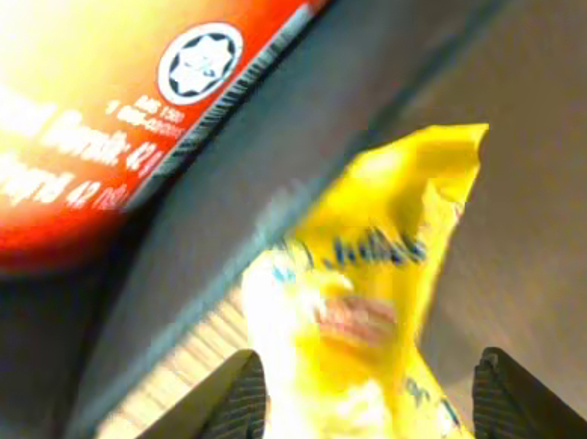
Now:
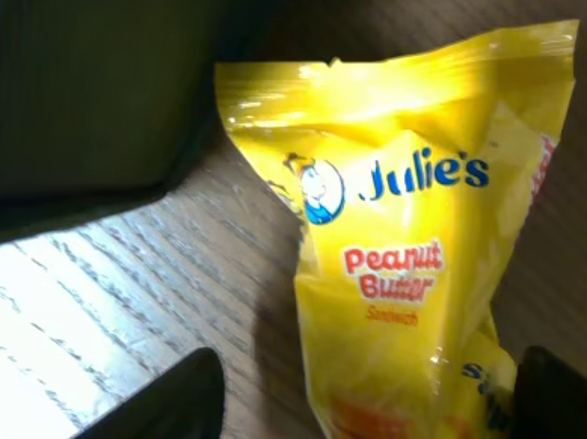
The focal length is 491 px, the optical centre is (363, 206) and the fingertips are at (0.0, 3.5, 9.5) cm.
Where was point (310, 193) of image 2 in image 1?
[280, 262]
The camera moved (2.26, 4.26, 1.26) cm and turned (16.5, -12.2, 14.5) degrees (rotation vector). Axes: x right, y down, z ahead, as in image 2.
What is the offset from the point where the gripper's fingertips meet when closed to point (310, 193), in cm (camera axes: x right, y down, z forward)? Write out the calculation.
Match in image 1: (280, 262)
Lens distortion: small
Without the rotation = (280, 262) rotated by (-16.5, 12.2, -14.5) degrees = (419, 419)
Parallax in y = 419 − 193 = 226 px
Pixels from centre = 419 − 206 = 213 px
Depth = (focal length × move down − pixels from centre × move ahead) / parallax = (491 × 4.26 − 213 × 1.26) / 226 = (2091.66 − 268.38) / 226 = 1823.28 / 226 = 8.1 cm
Right of the camera = (x − centre x) × depth / focal length = (310 − 363) × 8.1 / 491 = -0.9 cm
Down from the camera = (y − centre y) × depth / focal length = (193 − 206) × 8.1 / 491 = -0.2 cm
Offset = (right, down, depth) − fingertips = (-0.9, -0.2, 8.1) − (0.0, 3.5, 9.5) = (-0.9, -3.7, -1.4) cm
Would the fingertips close on that exact spot? no
